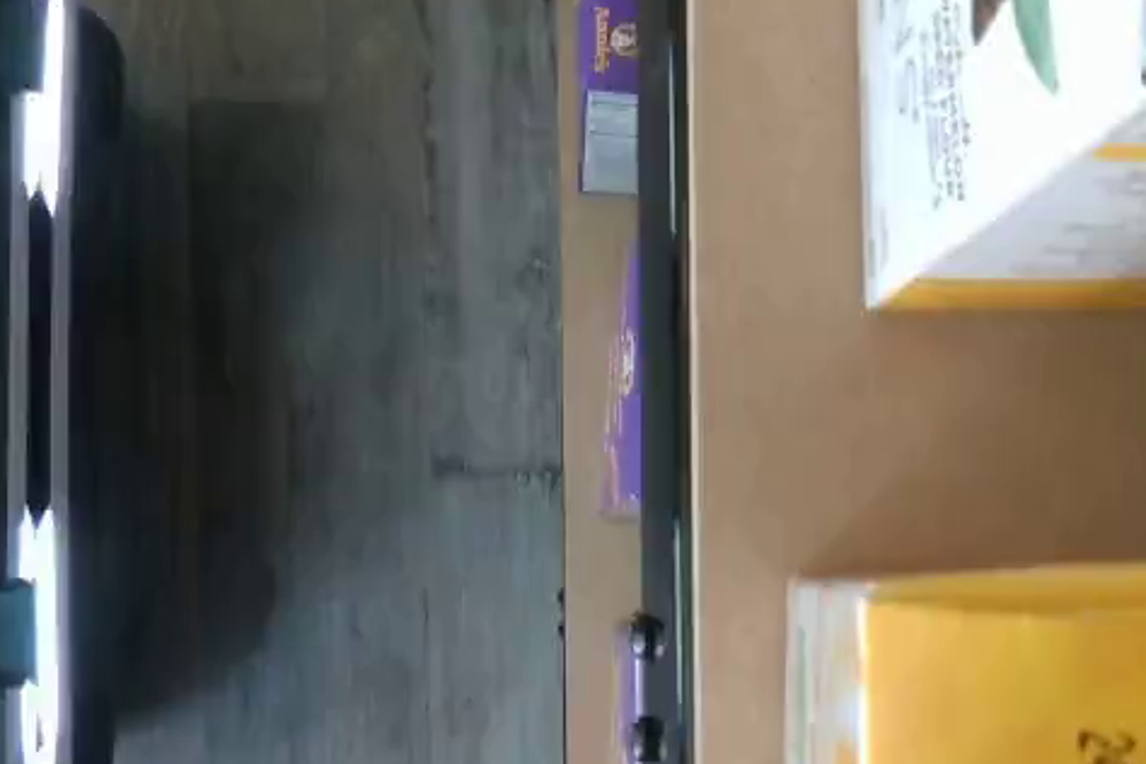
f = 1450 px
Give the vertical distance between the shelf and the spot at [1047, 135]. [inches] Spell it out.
four inches

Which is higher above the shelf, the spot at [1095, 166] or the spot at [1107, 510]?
the spot at [1095, 166]

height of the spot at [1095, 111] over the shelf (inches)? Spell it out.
four inches

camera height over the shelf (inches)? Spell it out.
nine inches

